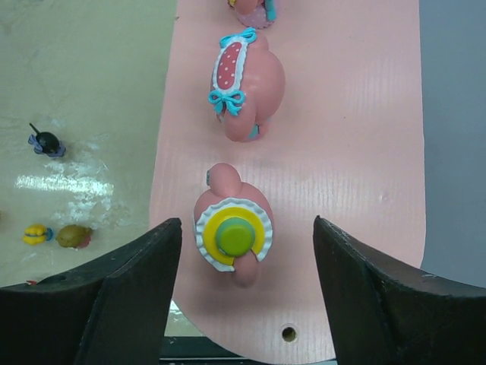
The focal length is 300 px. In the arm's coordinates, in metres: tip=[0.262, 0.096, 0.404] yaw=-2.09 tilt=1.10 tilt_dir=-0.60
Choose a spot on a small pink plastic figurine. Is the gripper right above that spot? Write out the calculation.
Small pink plastic figurine: at (259, 14)
Going straight down, the gripper lands at: (246, 223)
Gap right in the image: about 0.010 m
Gap up in the image: about 0.136 m
Image right, in the arm's axes = (cos(yaw), sin(yaw)) = (cos(-2.09), sin(-2.09)) = (-0.496, -0.868)
Image up, in the arm's axes = (-sin(yaw), cos(yaw)) = (0.868, -0.496)
Move = gap right * image right + gap up * image up = 0.010 * (-0.496, -0.868) + 0.136 * (0.868, -0.496) = (0.113, -0.076) m
New position = tip + move = (0.262, 0.096) + (0.113, -0.076) = (0.375, 0.020) m
Length of the move = sqrt(0.113^2 + (-0.076)^2) = 0.136 m
Lined up (within 0.02 m)? 0.136 >= 0.02, so no
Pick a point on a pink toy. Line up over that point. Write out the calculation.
Pink toy: at (247, 91)
Going straight down, the gripper lands at: (246, 223)
Gap right in the image: about -0.003 m
Gap up in the image: about 0.058 m
Image right, in the arm's axes = (cos(yaw), sin(yaw)) = (cos(-2.09), sin(-2.09)) = (-0.496, -0.868)
Image up, in the arm's axes = (-sin(yaw), cos(yaw)) = (0.868, -0.496)
Move = gap right * image right + gap up * image up = -0.003 * (-0.496, -0.868) + 0.058 * (0.868, -0.496) = (0.052, -0.026) m
New position = tip + move = (0.262, 0.096) + (0.052, -0.026) = (0.314, 0.070) m
Length of the move = sqrt(0.052^2 + (-0.026)^2) = 0.058 m
Lined up before moving (within 0.02 m)? 0.058 >= 0.02, so no
